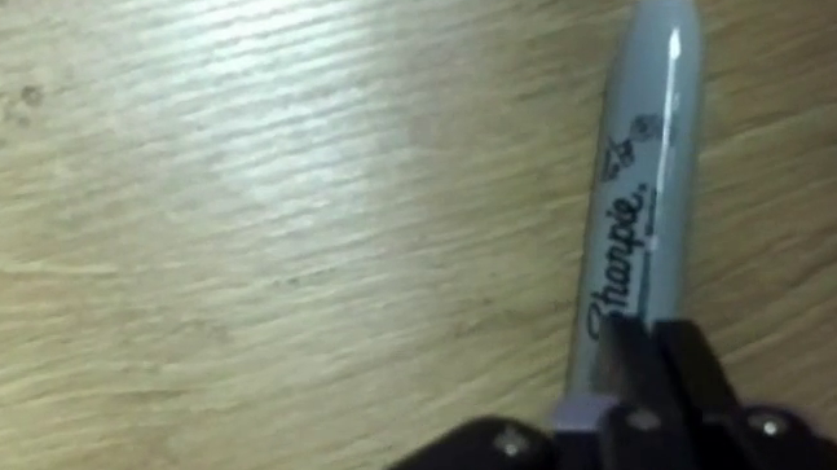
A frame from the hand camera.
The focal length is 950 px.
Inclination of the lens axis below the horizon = 81 deg
